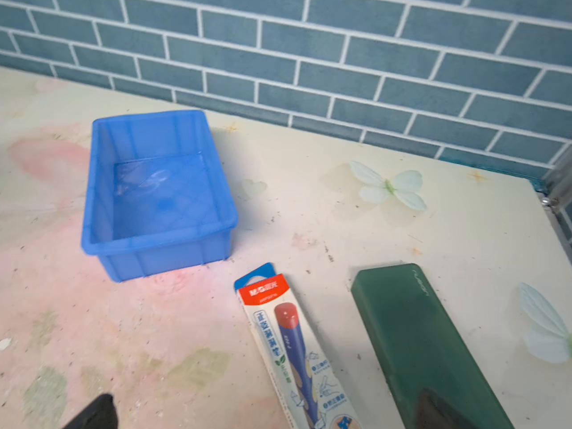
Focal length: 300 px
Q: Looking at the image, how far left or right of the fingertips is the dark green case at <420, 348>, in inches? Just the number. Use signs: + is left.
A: -5.5
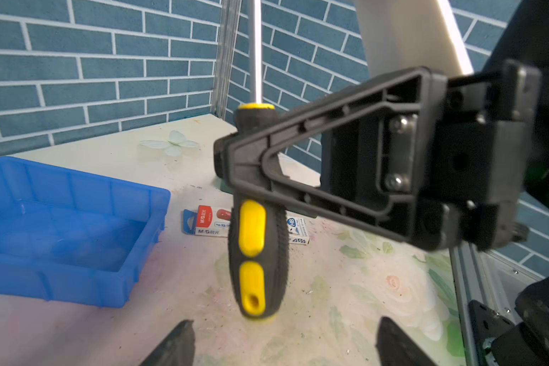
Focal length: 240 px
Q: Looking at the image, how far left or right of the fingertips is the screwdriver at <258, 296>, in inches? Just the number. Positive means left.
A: 0.4
